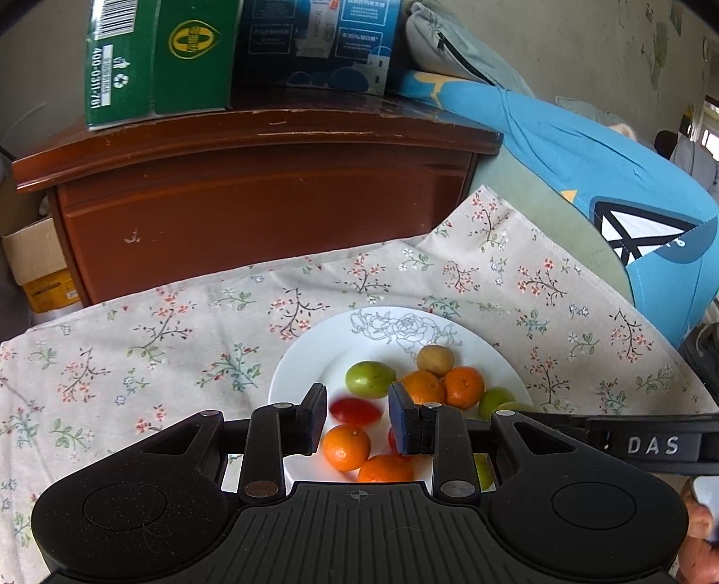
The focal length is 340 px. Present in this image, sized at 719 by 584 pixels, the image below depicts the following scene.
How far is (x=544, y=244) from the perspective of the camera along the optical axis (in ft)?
1.009

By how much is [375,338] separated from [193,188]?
19.6 centimetres

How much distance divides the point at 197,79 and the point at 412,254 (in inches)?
11.07

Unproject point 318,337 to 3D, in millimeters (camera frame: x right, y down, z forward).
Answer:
(-33, 21, 261)

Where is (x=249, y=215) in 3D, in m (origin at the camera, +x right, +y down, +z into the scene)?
(-0.099, -0.084, 0.279)

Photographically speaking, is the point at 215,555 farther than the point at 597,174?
No

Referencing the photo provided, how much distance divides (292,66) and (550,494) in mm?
535

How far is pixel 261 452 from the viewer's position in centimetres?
7.5

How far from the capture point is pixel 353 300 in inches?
12.09

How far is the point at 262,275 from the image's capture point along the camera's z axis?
0.308 metres

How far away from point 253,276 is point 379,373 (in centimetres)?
15.6

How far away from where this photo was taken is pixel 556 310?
1.042 ft

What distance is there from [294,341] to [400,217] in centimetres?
19.1

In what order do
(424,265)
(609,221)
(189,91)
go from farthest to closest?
(424,265) > (609,221) > (189,91)

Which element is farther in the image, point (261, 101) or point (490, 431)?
point (261, 101)

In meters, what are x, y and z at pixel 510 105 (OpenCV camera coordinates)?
(0.178, -0.244, 0.316)

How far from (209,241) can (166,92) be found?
141 millimetres

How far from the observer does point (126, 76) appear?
142 millimetres

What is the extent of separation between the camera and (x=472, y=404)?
23.0 centimetres

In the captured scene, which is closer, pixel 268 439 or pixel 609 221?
pixel 268 439

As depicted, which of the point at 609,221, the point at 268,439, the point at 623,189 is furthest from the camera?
the point at 609,221

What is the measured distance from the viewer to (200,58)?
0.160 metres

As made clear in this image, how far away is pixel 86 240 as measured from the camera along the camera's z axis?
0.205 metres
